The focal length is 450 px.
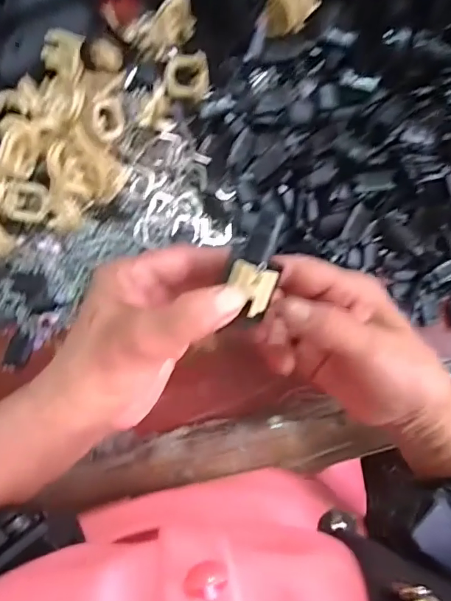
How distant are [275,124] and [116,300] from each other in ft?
0.558

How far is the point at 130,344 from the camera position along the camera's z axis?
0.184 meters

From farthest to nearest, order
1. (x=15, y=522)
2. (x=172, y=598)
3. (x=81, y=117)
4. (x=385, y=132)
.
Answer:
(x=385, y=132) → (x=81, y=117) → (x=15, y=522) → (x=172, y=598)

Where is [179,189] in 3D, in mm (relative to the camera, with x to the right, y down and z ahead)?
(-31, -72, 300)

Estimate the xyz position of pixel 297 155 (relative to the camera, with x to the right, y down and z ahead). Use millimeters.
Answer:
(47, -94, 302)

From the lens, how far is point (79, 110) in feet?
0.857

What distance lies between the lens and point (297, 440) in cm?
30.3

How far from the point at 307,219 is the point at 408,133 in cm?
8.1

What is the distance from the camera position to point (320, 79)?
11.87 inches

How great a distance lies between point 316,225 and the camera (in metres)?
0.301

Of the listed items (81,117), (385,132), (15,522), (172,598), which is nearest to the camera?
(172,598)

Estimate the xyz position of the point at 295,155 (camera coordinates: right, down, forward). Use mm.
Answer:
(46, -94, 302)

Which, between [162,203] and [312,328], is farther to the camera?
[162,203]

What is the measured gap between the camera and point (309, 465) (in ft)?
0.997

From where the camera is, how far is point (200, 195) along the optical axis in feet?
0.987

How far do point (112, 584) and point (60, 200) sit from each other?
21.4cm

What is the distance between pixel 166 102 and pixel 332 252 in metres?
0.143

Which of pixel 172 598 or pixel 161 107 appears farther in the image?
pixel 161 107

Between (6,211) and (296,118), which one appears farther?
(296,118)

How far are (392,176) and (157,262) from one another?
176mm

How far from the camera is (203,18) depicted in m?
0.291

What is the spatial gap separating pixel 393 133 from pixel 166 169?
145mm

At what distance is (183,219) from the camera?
297 millimetres
